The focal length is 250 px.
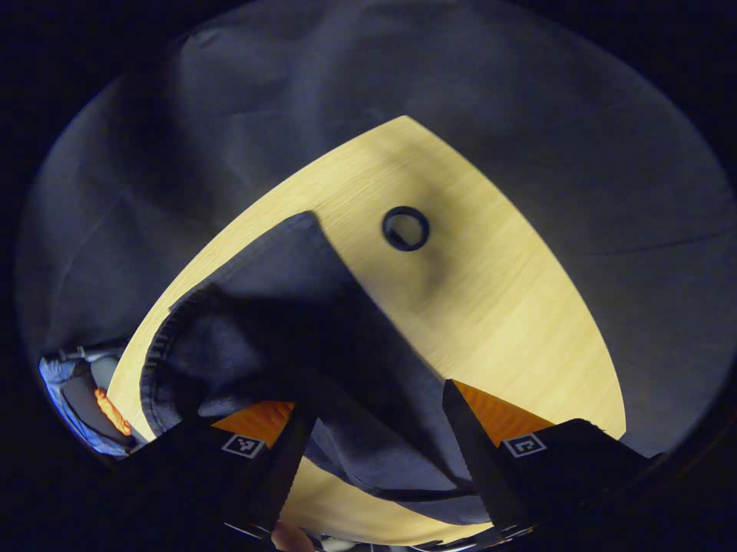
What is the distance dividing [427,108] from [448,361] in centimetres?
32.8

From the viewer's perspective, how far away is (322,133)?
337 millimetres

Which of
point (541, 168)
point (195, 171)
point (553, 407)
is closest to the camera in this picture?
point (541, 168)

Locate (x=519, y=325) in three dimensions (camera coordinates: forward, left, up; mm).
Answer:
(244, -177, -66)

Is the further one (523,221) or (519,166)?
(523,221)

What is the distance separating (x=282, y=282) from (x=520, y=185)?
289 millimetres

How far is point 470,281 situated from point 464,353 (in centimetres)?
8.8

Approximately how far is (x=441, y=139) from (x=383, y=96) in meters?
0.10

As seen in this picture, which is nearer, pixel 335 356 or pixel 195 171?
pixel 335 356

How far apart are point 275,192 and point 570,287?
1.312 ft

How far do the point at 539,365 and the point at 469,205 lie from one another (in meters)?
0.25

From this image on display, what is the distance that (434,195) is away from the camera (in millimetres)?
255

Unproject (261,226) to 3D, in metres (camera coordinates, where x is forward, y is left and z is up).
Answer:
(0.243, 0.116, 0.061)

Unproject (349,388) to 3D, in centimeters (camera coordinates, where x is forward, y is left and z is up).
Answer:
(22.3, 2.0, -12.8)

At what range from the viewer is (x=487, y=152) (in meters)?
0.22

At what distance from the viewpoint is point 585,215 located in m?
0.17

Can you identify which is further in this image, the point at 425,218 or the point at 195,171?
the point at 195,171

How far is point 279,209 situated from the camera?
24.6 centimetres

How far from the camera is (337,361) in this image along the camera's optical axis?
8.94 inches

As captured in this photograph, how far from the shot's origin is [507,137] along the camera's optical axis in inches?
7.25

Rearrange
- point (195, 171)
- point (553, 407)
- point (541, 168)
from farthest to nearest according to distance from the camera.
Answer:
point (195, 171) → point (553, 407) → point (541, 168)

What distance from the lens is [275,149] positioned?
0.40 metres

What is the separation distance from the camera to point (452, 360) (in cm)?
23.5
